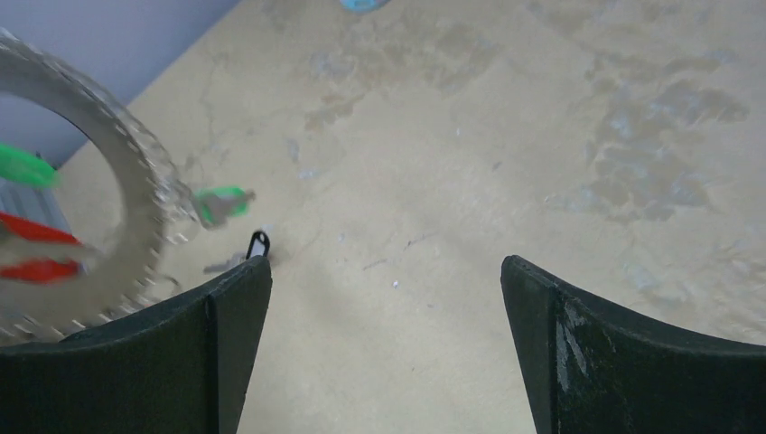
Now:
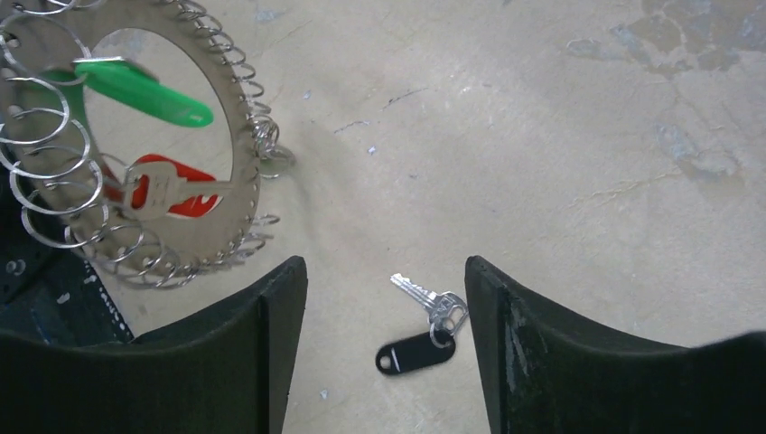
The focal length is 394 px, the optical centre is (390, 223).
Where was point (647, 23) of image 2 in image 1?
[601, 183]
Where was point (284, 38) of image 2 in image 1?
[321, 192]
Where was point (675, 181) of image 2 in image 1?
[642, 307]
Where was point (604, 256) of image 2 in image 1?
hidden
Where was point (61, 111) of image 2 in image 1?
moved
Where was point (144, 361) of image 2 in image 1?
on the gripper
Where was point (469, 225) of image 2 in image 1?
[480, 347]
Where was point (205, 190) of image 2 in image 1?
moved
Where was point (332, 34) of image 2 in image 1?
[360, 190]
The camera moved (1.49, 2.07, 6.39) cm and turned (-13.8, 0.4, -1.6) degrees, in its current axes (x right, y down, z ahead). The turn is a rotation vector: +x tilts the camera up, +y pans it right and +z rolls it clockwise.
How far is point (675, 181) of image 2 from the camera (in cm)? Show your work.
Same point in image 1: (642, 307)
Lens distortion: small
With the camera's turn undone = (642, 307) rotated by (13.8, -0.4, 1.6) degrees = (631, 217)
Shift in x = 631 - 675 = -44 px
Pixels from centre = 631 - 390 = 241 px
Depth = (focal length * move right - pixels from centre * move ahead) / shift = (394 * 1.49 - 241 * 6.39) / (-44) = (587.06 - 1539.99) / (-44) = -952.93 / (-44) = 21.7 cm
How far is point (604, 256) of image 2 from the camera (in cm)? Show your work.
Same point in image 1: hidden, so can't triangulate
Estimated depth ~ 22.2 cm
